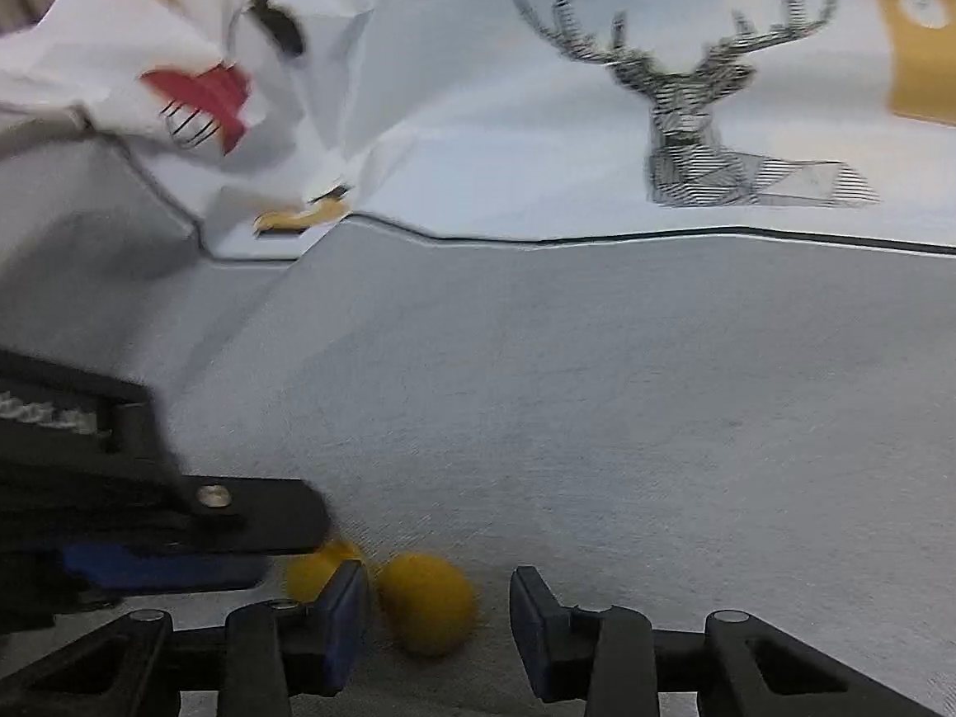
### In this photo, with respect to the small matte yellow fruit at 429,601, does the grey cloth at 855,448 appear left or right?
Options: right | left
right

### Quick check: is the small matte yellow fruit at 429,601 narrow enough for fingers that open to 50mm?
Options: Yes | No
Yes

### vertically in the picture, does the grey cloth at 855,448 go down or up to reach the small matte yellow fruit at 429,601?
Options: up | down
down

